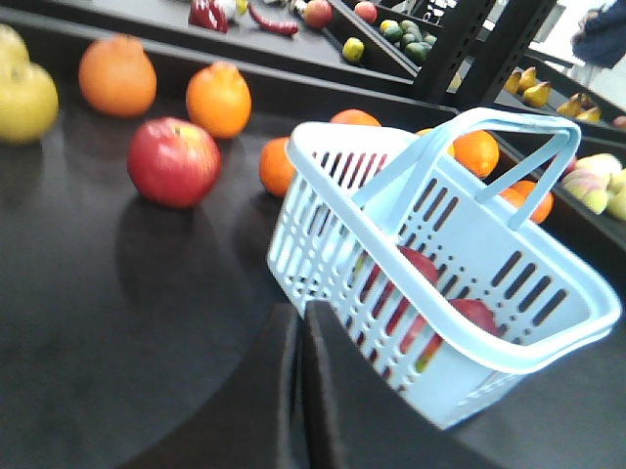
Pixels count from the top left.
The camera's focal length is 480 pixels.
How far away does point (x=273, y=134) sit from the point where this was shot in cm?

77.7

how far away is point (x=608, y=411) from the camera in this shot
I need it in cm.

51.9

What is the distance between the camera and point (x=411, y=98) in cm?

103.5

How far does the camera sit from point (x=485, y=59) in cm?

102.9

Tell me the distance between the camera and point (x=283, y=99). I need it in cm.

82.2

Give the 3D distance separating point (x=283, y=99) and point (x=485, y=59). I need it in cm.

48.7

Depth to point (x=211, y=160), please. I need it in cm.

51.0

